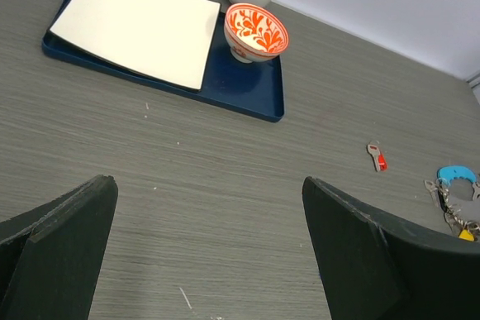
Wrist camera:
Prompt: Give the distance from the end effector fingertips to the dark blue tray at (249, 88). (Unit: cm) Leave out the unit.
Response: 39.6

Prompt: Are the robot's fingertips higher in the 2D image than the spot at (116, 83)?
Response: no

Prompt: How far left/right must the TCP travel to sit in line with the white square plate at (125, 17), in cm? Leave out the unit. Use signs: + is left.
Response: 12.8

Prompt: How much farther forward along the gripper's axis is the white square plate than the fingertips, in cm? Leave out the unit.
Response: 36.5

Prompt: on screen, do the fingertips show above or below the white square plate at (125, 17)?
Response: below

